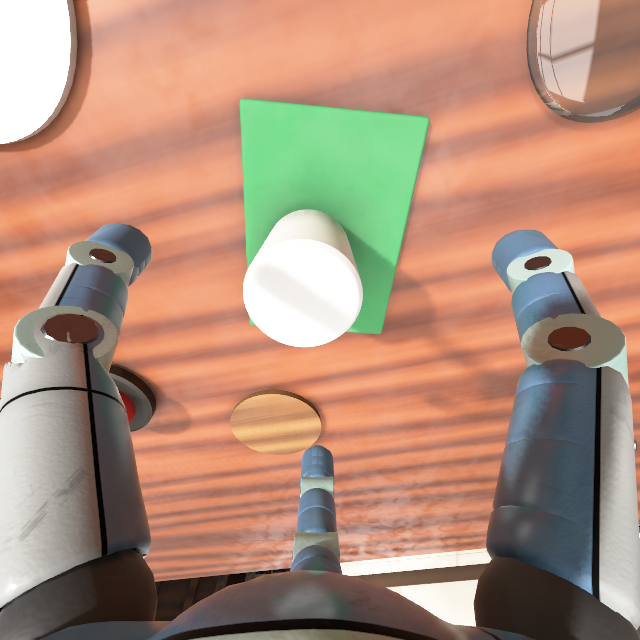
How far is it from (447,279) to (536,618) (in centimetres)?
26.4

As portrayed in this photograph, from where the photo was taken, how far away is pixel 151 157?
22.6cm

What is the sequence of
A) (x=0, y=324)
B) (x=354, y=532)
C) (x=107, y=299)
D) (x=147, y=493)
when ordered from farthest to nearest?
(x=354, y=532), (x=147, y=493), (x=0, y=324), (x=107, y=299)

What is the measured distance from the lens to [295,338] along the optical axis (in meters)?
0.193

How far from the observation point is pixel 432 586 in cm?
225.1

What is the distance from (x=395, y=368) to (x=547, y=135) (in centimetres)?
23.1

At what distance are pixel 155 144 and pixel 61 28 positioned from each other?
0.070 m

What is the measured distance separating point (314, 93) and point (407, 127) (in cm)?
6.7

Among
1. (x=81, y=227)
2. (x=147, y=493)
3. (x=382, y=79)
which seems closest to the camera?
(x=382, y=79)

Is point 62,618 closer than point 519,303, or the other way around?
point 62,618

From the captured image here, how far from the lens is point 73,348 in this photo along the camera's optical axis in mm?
62

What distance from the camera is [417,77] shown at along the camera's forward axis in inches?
7.89

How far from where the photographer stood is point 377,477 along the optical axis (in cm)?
43.8

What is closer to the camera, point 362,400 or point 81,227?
point 81,227

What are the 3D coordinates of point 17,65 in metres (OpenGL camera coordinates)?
(-0.188, 0.158, -0.189)

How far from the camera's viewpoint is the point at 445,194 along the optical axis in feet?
0.780

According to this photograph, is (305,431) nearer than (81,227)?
No

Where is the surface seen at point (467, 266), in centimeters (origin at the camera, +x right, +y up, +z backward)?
(13.0, 4.7, -26.9)

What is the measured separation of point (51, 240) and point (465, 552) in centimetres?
289.3

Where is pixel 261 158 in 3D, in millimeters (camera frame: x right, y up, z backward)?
(-42, 116, -220)

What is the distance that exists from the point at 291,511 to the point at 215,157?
503 mm

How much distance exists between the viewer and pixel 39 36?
18.2 cm

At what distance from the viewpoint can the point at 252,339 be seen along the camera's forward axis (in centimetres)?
31.2
